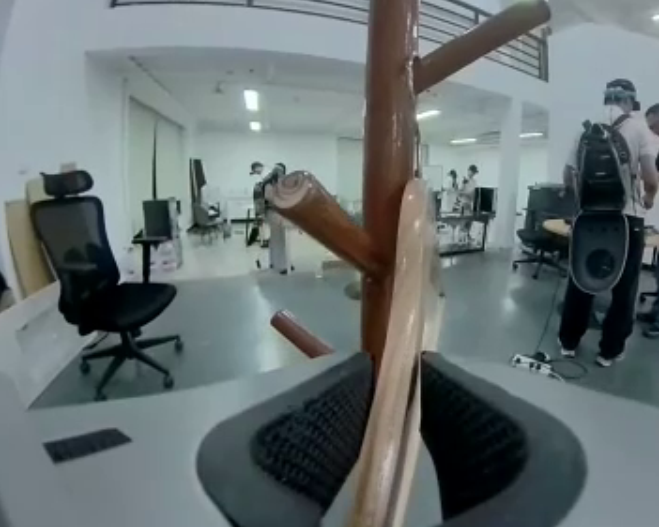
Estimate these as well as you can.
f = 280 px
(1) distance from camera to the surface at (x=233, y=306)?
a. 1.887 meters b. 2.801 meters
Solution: b
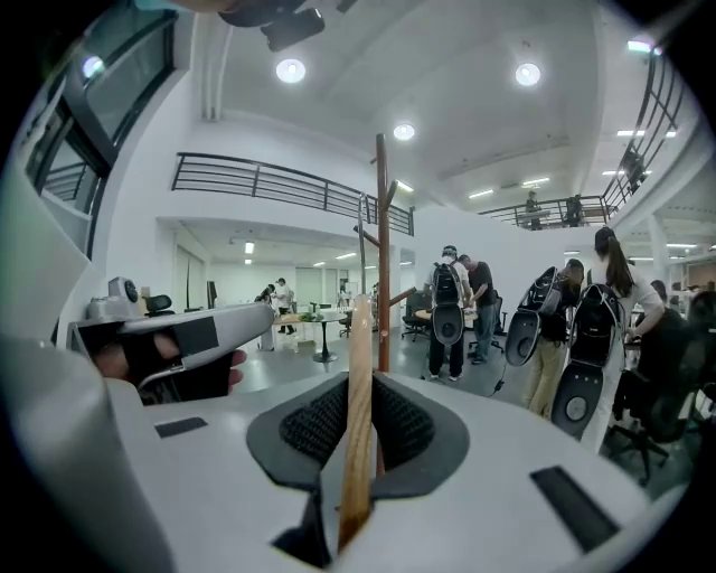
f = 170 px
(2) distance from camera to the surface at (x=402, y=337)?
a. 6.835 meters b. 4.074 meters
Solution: b
